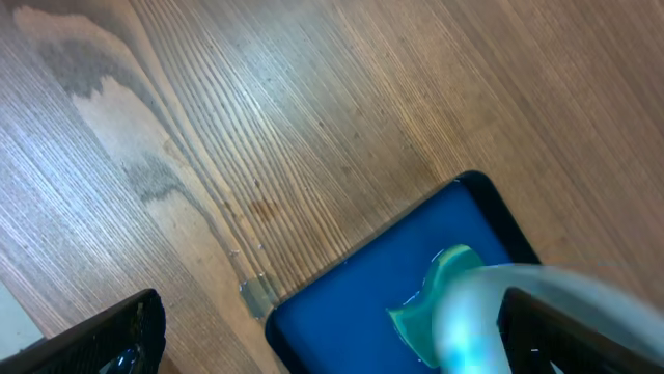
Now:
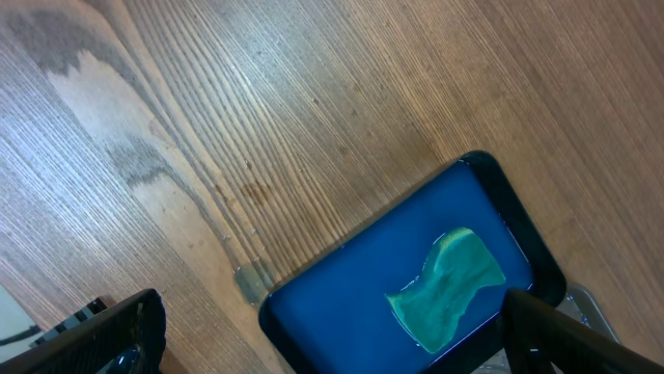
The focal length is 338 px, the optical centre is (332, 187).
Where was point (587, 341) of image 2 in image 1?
on the gripper
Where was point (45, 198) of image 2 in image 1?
[61, 213]
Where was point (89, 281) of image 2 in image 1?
[100, 294]
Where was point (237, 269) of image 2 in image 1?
[243, 284]
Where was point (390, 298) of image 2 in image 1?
[392, 313]
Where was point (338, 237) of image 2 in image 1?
[341, 253]
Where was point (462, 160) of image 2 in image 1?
[458, 180]
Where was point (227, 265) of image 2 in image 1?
[234, 279]
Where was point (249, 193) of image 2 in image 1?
[257, 210]
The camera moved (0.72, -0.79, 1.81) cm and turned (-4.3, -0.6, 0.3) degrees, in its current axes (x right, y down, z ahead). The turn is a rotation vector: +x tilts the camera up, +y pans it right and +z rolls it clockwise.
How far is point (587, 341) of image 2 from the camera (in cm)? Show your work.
Same point in image 1: it moves with the camera, so can't triangulate
Estimated depth ~ 6.4 cm
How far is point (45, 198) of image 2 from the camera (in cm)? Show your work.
Same point in image 1: (61, 213)
Lens distortion: small
Without the rotation = (61, 213) rotated by (4.3, 0.6, -0.3) degrees = (68, 189)
Shift in x = 68 - 45 = 23 px
Pixels from centre = 68 - 332 = -264 px
Depth = (focal length * move right - pixels from centre * move ahead) / shift = (338 * 0.72 - (-264) * 1.81) / 23 = (243.36 - (-477.84)) / 23 = 721.2 / 23 = 31.4 cm
